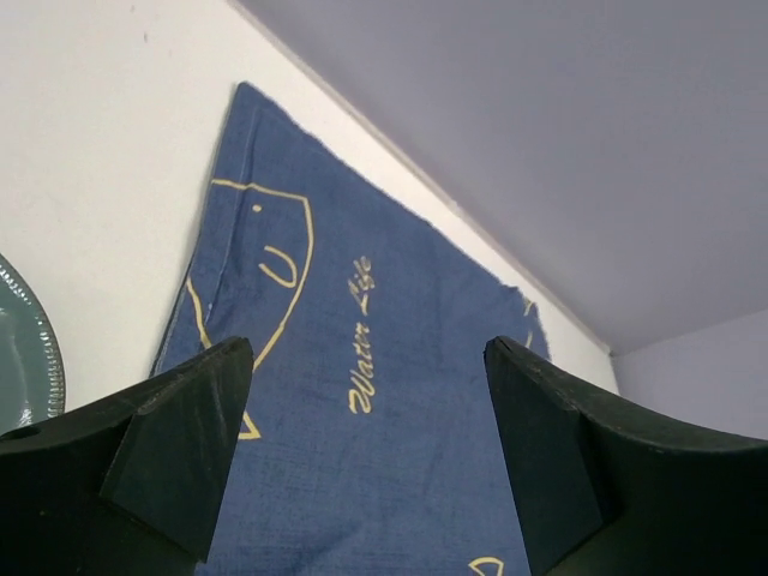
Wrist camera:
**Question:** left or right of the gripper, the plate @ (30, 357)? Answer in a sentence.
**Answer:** From the hand's current position, the plate @ (30, 357) is to the left.

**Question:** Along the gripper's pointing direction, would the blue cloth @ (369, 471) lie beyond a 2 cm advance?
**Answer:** Yes.

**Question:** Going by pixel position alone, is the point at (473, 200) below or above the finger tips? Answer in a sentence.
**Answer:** In the picture, the point at (473, 200) is above the finger tips.

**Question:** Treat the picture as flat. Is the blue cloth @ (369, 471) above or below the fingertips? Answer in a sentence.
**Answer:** In the picture, the blue cloth @ (369, 471) is below the fingertips.

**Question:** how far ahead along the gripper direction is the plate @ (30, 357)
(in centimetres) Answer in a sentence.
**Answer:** Depth-wise, along the approach, the plate @ (30, 357) lies in front of the fingers by 2.9 cm.

